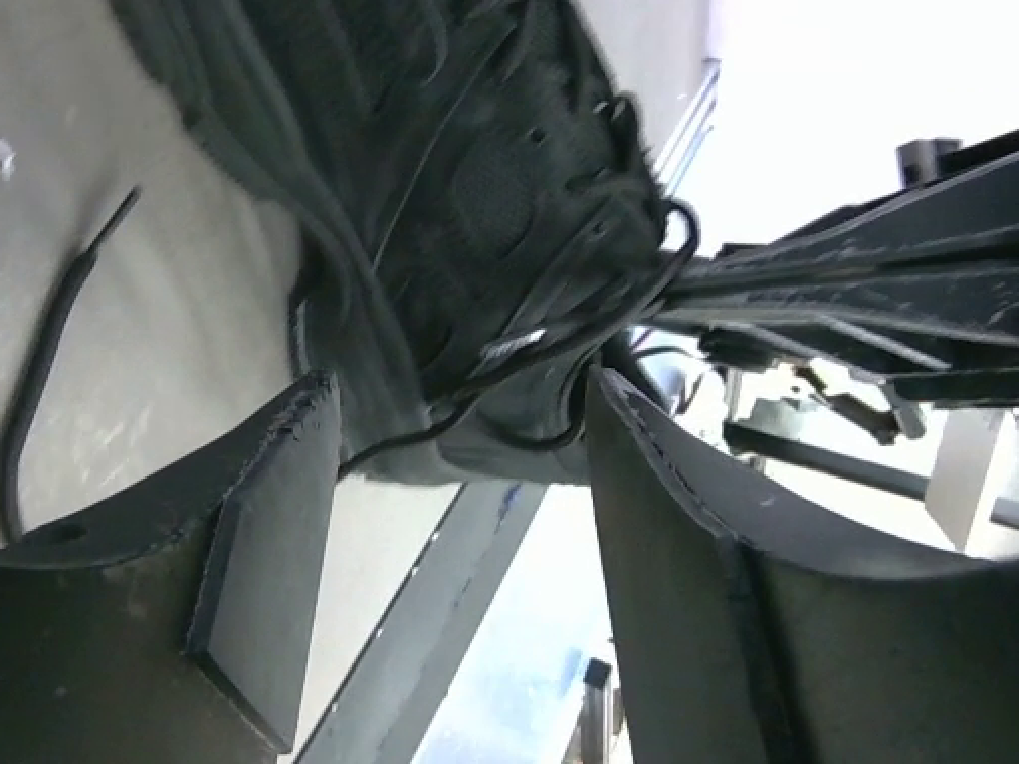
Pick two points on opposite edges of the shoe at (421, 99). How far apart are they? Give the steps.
True size: about 9.6 cm
Endpoints: (241, 182), (583, 25)
Size in the image = sqrt((583 - 241)^2 + (182 - 25)^2) = 376 px
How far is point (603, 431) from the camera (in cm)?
12.9
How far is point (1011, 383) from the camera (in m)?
0.20
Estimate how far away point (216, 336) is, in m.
0.23
